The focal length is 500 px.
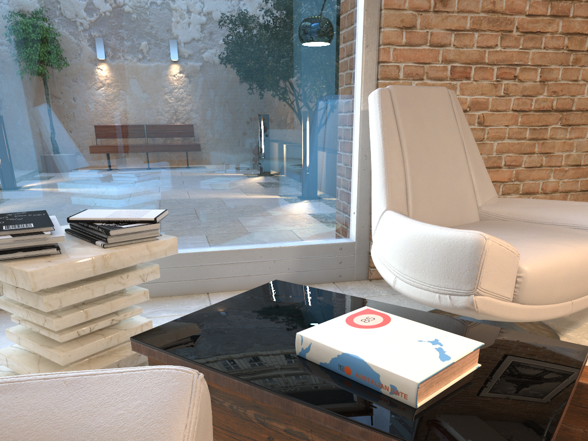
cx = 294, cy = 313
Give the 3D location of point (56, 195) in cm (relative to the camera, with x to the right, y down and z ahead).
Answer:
(-113, -56, 238)

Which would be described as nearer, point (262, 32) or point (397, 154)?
point (397, 154)

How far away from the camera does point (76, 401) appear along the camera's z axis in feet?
2.15

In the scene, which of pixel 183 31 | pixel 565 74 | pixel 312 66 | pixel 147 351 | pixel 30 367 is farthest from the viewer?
pixel 565 74

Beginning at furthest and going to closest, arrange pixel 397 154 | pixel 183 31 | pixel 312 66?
pixel 312 66
pixel 183 31
pixel 397 154

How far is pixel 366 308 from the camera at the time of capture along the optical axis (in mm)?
1286

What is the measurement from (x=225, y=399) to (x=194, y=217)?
1610 millimetres

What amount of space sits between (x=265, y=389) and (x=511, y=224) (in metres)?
1.60

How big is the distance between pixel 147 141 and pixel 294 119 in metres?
0.73

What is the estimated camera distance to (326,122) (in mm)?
2556

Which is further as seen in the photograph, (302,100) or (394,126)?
(302,100)

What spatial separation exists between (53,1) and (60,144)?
1.89 feet

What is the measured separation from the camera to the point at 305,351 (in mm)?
1129

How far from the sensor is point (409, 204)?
212 centimetres

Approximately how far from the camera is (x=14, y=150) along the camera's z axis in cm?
227

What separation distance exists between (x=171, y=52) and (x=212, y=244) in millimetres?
907

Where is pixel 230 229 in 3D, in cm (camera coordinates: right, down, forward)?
(-33, -44, 263)

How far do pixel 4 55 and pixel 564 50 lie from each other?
2.71m

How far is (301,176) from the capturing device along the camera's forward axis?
2622mm

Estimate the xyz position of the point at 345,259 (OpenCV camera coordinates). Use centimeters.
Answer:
(29, -30, 278)

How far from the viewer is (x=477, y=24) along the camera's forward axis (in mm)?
2471

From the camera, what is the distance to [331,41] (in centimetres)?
243

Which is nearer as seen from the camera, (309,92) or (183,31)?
(183,31)
